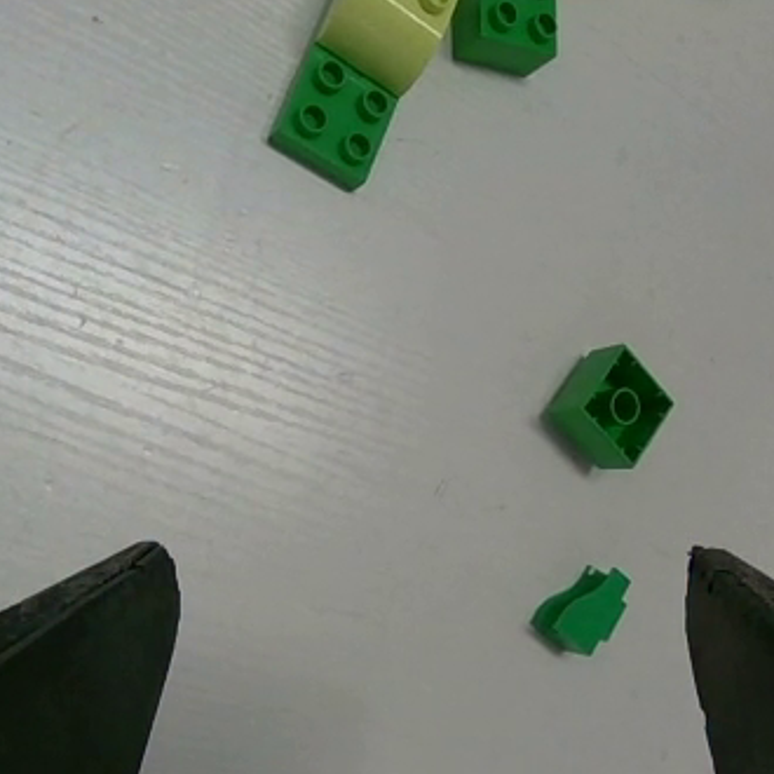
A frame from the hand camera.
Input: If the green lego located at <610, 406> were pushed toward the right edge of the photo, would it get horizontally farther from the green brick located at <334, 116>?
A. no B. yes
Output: B
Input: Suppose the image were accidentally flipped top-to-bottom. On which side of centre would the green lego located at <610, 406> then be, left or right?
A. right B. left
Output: A
